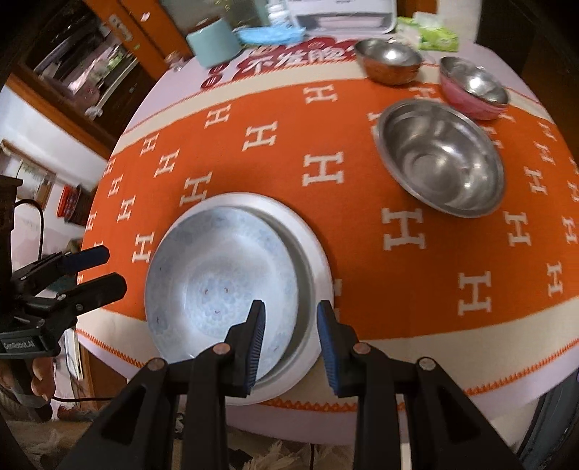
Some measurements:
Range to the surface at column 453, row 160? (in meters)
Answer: 0.195 meters
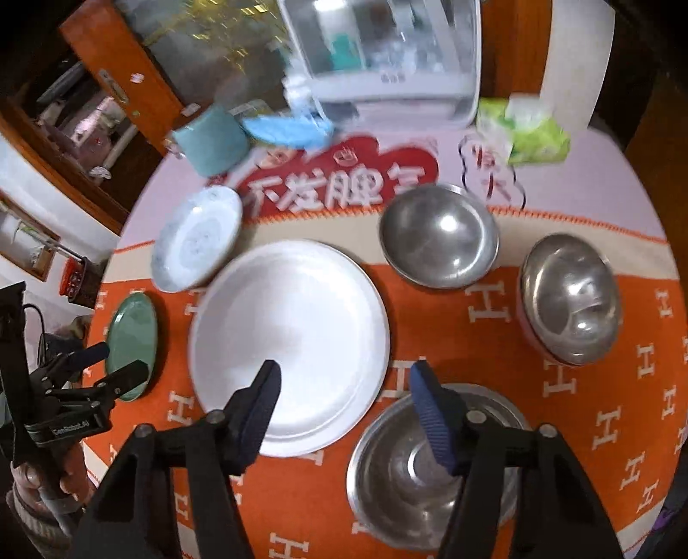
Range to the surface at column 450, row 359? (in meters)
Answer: 0.229 meters
